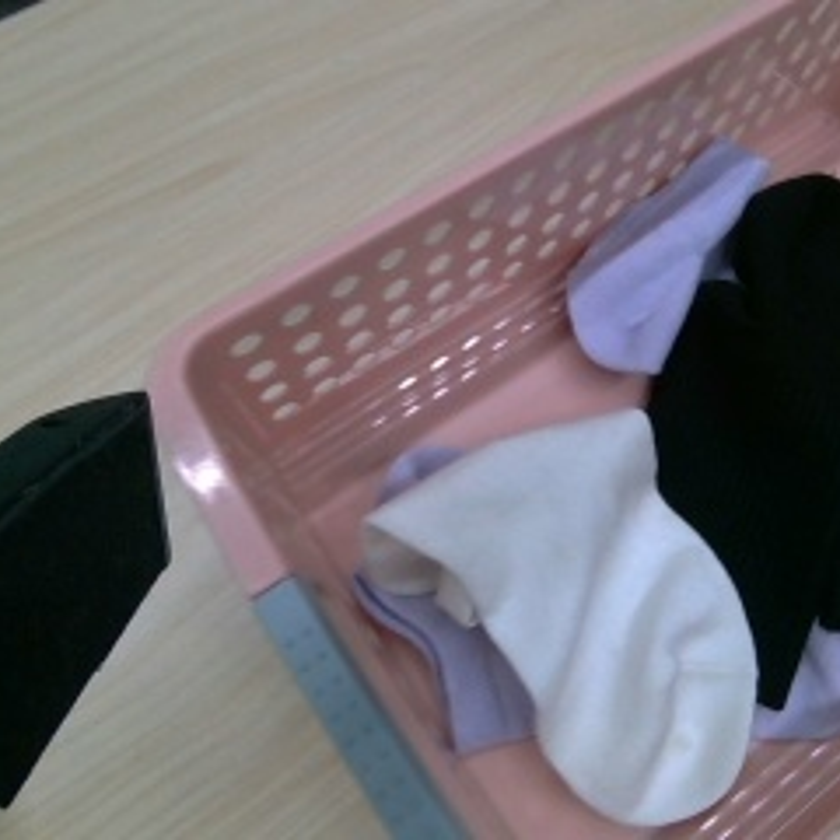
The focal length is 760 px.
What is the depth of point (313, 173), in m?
0.298
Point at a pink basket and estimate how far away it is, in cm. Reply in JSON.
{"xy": [400, 348], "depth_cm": 25.5}
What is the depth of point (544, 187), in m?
0.229
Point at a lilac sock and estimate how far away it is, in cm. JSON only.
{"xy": [635, 274], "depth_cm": 26.1}
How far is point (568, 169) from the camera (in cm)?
22.9
